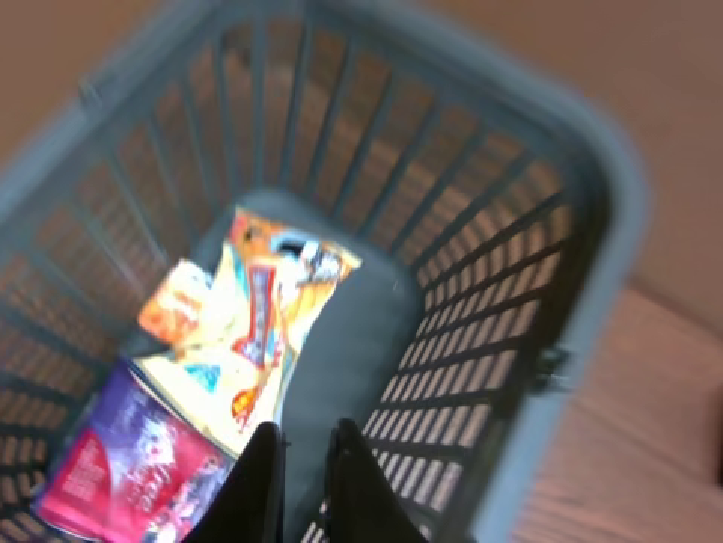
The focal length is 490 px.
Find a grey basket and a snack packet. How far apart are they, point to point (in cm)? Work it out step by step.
Grey basket: pixel (336, 100), depth ≈ 37.8 cm
Snack packet: pixel (220, 377), depth ≈ 44.6 cm
Gap across the image ≈ 25.0 cm
Depth gap = 44.6 − 37.8 = 6.8 cm
Total distance = √(gap across the image² + depth gap²) = √(25.0² + 6.8²) = 25.9 cm
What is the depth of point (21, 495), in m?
0.365
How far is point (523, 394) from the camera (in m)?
0.227
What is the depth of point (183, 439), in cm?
39.8
